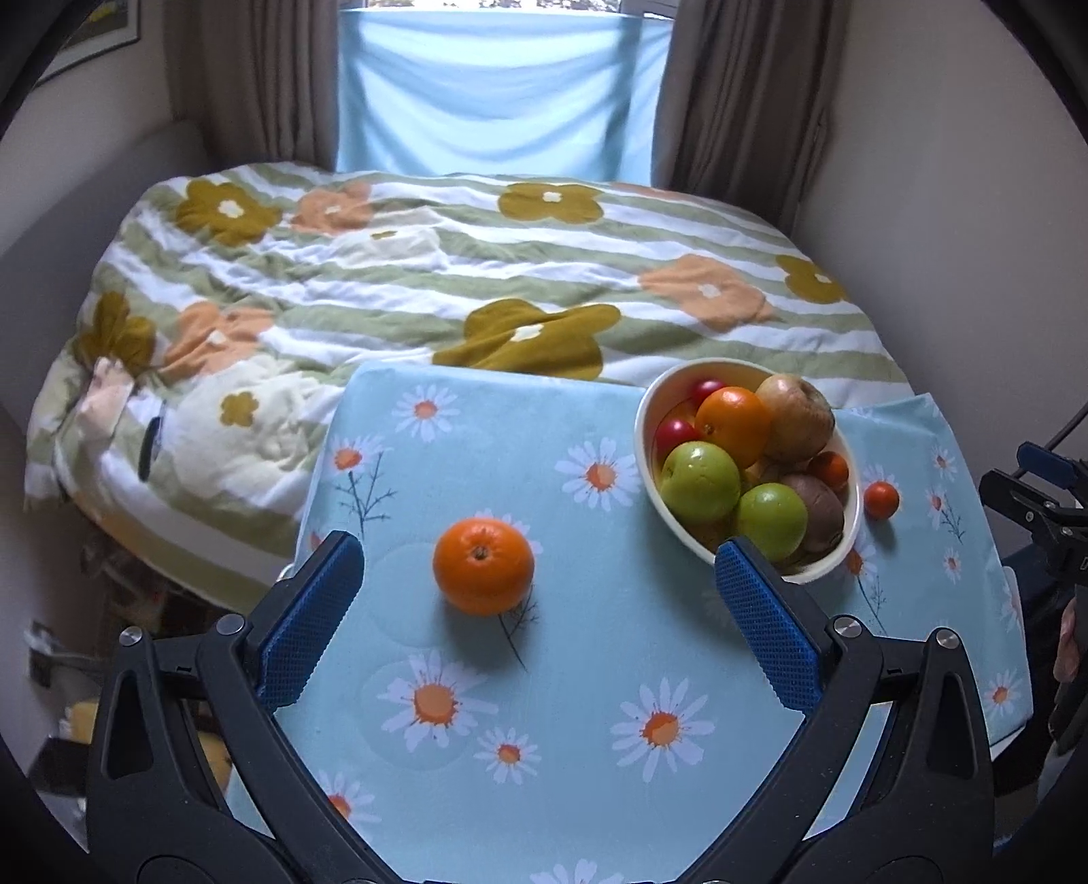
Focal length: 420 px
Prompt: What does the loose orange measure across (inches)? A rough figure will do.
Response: Around 2 inches.

